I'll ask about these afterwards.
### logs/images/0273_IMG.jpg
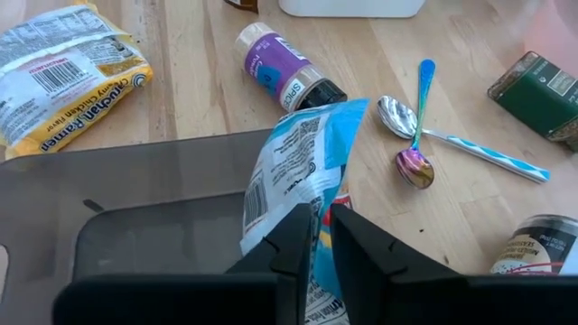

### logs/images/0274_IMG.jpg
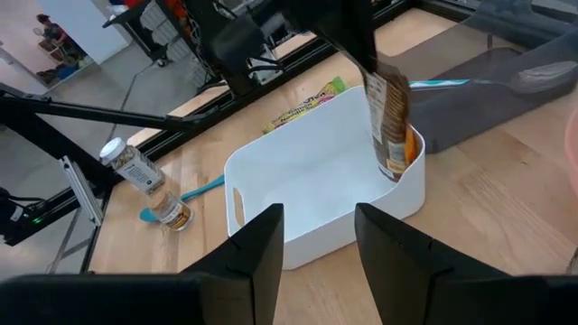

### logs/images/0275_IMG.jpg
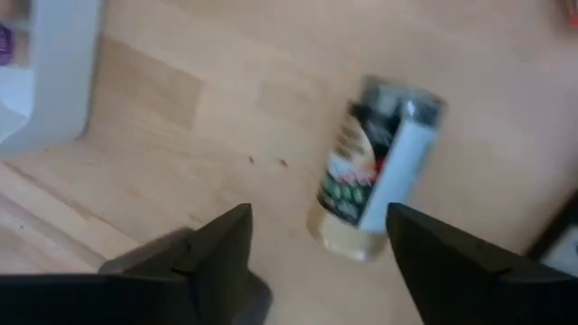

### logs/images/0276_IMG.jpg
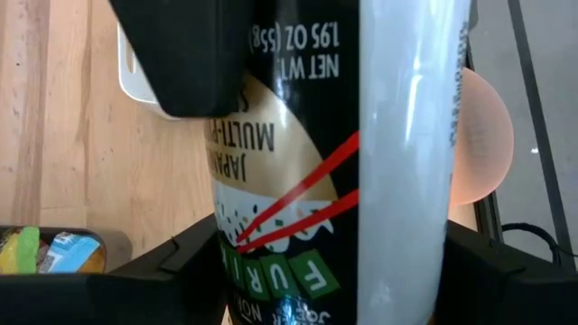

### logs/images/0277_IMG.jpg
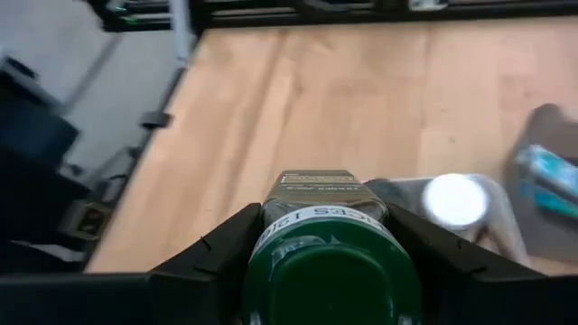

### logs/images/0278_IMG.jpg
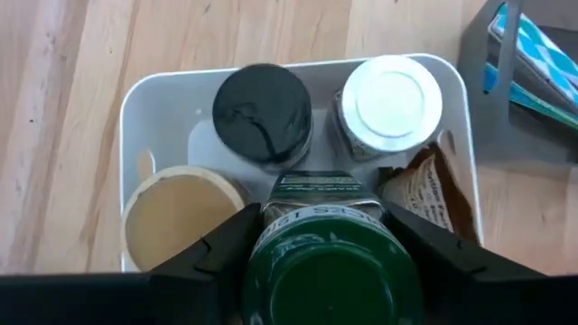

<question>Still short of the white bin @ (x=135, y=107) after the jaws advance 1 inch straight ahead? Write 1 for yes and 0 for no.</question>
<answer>1</answer>
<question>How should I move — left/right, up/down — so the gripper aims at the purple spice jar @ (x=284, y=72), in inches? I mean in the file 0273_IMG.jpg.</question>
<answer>left by 0.6, up by 1.6</answer>
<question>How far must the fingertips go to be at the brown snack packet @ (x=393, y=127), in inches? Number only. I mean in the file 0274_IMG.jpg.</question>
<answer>6.1</answer>
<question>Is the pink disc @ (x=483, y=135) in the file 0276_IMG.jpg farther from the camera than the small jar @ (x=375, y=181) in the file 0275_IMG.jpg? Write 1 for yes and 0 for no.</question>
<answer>1</answer>
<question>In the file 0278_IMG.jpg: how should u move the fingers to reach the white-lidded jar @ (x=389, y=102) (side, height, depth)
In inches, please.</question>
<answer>right by 1.3, up by 1.4, forward by 1.4</answer>
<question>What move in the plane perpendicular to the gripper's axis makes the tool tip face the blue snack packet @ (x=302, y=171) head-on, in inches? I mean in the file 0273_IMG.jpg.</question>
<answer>left by 0.2, up by 0.4</answer>
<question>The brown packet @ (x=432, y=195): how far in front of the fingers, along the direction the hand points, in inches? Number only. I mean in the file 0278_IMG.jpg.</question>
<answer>1.1</answer>
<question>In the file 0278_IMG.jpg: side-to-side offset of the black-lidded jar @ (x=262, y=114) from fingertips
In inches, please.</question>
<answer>left by 0.9</answer>
